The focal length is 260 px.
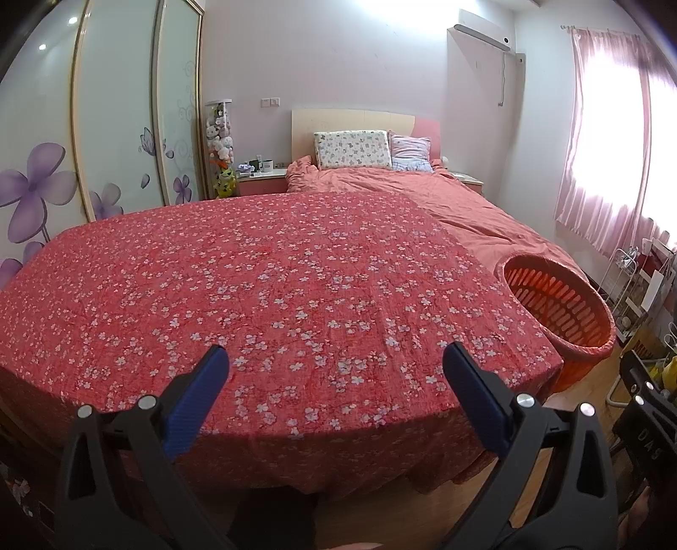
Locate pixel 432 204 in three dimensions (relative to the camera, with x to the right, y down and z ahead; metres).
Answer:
(0.567, -0.429, 1.451)

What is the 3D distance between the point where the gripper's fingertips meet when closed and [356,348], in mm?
113

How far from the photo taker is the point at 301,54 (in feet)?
5.595

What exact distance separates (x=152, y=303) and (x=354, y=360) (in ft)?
0.835

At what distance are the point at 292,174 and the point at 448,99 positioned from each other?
188.7cm

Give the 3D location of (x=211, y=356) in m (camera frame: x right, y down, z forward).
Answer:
(-0.052, 0.033, 0.094)

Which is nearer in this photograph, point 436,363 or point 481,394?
point 481,394

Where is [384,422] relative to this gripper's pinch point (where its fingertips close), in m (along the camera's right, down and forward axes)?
(0.036, 0.077, 0.044)

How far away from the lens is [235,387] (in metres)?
0.191

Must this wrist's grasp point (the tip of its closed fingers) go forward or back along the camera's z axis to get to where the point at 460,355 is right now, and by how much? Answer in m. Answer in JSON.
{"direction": "back", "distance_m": 0.036}

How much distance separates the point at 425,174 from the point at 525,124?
171.9cm

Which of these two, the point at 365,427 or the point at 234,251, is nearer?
the point at 365,427

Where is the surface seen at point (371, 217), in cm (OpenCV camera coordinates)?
(6.6, -11.8, 51.0)

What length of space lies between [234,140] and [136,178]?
120.9cm

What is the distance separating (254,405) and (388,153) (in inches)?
92.24

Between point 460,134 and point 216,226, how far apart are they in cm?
286.9

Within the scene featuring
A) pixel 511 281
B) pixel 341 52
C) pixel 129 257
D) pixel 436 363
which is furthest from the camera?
pixel 341 52

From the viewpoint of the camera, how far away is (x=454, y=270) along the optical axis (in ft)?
1.169

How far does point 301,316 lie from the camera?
271mm

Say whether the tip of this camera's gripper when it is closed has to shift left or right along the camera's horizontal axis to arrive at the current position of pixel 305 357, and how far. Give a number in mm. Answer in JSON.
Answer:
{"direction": "left", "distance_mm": 29}

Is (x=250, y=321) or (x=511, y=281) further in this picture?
(x=511, y=281)

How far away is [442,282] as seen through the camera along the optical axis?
33.0cm

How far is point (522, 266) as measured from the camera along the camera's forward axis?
438 millimetres

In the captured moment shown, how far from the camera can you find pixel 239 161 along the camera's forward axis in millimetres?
2174

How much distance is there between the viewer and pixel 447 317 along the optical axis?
0.899 feet

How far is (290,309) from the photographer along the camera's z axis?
10.98 inches

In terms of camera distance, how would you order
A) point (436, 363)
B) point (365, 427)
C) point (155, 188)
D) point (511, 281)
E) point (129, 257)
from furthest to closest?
point (155, 188) > point (511, 281) > point (129, 257) > point (436, 363) > point (365, 427)
